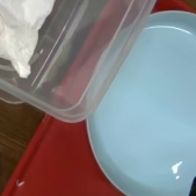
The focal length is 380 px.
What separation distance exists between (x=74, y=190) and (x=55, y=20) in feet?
0.52

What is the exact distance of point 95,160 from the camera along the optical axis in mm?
371

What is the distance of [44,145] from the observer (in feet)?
1.13

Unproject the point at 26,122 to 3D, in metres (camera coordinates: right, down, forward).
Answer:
(-0.065, 0.022, 0.337)

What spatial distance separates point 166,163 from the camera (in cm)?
40.6

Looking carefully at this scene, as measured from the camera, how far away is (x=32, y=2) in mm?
297

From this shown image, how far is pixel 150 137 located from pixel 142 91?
0.153 ft

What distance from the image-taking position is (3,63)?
31.0 cm

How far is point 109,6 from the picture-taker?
0.31 meters

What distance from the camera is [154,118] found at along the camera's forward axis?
1.296 feet

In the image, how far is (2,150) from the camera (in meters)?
0.33

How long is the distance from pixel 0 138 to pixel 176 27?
0.667 feet

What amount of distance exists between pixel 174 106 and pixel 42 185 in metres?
0.15

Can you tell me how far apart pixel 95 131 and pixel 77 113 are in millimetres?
119

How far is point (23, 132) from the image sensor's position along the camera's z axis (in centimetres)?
33.7

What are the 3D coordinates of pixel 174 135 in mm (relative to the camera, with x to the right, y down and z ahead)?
(72, 36, 408)

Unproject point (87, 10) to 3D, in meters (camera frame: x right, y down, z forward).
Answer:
(-0.010, -0.079, 0.343)

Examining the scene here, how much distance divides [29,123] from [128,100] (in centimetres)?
9.9
